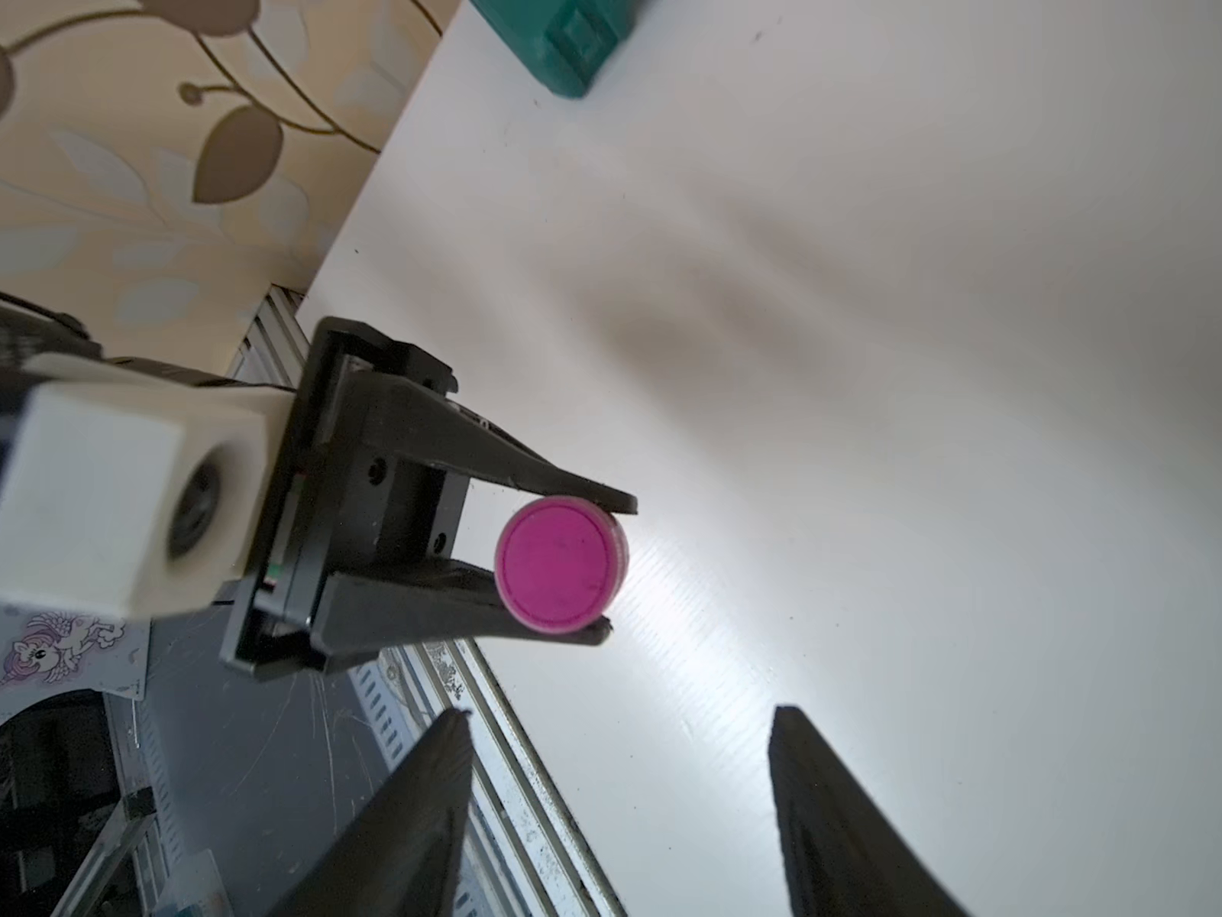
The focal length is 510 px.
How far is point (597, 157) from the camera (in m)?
0.369
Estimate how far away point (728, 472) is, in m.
0.300
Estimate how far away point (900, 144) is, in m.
0.273
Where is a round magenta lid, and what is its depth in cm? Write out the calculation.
Pixel: (564, 545)
Edge pixels: (520, 620), (596, 506)
Size in the image = sqrt((596 - 520)**2 + (620 - 506)**2) = 137 px
Physical size ~ 3.8 cm
Depth = focal length * physical size / size in the image = 510 * 3.8 / 137 = 14.1 cm
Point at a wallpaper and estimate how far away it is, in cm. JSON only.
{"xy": [121, 157], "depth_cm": 45.3}
